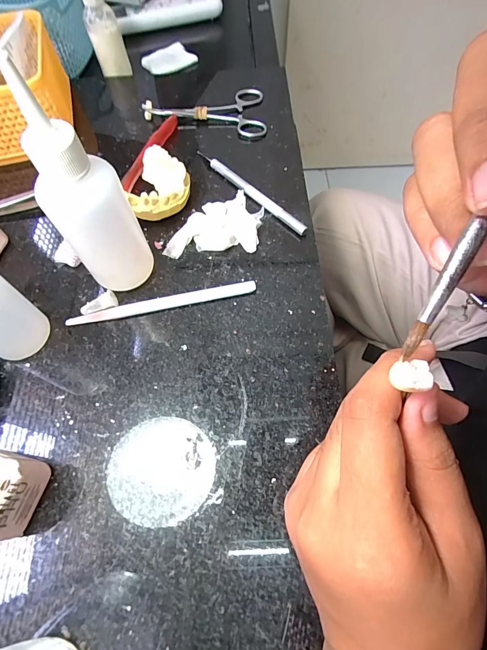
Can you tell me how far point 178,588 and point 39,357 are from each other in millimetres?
169

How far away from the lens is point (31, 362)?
23.7cm

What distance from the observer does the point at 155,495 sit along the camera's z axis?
199mm

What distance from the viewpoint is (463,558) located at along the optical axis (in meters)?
0.110

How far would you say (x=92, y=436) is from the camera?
0.704 feet

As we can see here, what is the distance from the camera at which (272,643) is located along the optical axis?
0.168 m

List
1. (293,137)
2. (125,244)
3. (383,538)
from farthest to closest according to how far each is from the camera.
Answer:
(293,137), (125,244), (383,538)

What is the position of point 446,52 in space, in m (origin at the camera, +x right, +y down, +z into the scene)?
(0.584, -0.786, 0.985)

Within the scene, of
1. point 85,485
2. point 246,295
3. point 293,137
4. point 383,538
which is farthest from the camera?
point 293,137

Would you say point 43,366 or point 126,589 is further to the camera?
point 43,366

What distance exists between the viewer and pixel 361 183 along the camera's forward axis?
1.467m

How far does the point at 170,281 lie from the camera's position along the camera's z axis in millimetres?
264

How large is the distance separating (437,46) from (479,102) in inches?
48.24

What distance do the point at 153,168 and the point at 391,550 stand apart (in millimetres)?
305

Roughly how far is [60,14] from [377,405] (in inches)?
19.58

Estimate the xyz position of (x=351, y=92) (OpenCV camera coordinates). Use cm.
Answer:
(34.8, -74.6, 110.1)

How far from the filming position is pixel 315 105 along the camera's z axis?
116.0 centimetres

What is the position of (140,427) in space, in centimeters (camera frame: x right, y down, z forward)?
(-6.5, 6.5, 21.6)

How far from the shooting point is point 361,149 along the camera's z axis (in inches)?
52.33

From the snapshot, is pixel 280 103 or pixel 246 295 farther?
pixel 280 103

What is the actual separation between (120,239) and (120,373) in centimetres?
8.9

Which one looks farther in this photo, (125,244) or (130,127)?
(130,127)

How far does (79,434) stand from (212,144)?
280mm
